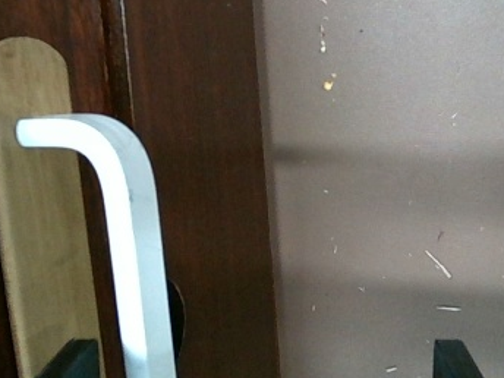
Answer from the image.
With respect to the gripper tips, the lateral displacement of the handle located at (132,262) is 3.1 cm left.
